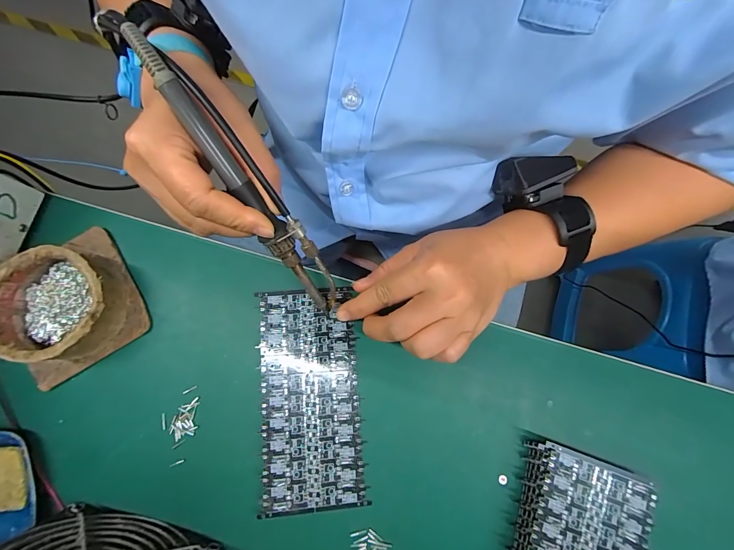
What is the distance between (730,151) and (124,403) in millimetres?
492

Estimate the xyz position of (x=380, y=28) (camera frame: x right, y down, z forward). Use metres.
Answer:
(0.007, -0.125, 0.170)

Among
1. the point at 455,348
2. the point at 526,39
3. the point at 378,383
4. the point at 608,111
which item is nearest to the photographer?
the point at 526,39

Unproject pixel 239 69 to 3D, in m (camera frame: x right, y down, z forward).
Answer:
(-0.110, -0.177, 0.289)

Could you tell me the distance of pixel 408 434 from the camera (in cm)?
25.9

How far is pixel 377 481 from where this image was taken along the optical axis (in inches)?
9.94

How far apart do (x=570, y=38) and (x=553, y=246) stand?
154mm

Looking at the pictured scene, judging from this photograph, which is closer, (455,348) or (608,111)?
(608,111)

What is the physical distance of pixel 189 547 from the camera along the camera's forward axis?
0.228 metres

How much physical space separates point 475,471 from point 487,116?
0.807 feet

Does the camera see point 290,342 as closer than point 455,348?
No

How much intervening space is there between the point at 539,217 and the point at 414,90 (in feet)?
0.498

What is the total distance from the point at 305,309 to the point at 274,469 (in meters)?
0.120

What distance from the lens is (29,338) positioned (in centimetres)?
26.3

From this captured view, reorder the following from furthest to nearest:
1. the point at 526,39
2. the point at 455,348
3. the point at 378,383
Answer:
1. the point at 378,383
2. the point at 455,348
3. the point at 526,39

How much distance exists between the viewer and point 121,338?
0.886 ft

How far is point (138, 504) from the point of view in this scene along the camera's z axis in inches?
9.80

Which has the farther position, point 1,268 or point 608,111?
point 1,268

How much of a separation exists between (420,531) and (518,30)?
31.6 cm

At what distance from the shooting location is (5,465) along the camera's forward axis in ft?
0.810

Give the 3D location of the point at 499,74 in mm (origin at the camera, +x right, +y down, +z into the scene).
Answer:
(64, -97, 162)

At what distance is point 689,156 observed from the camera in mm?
256

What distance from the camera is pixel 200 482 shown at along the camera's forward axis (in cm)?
25.4
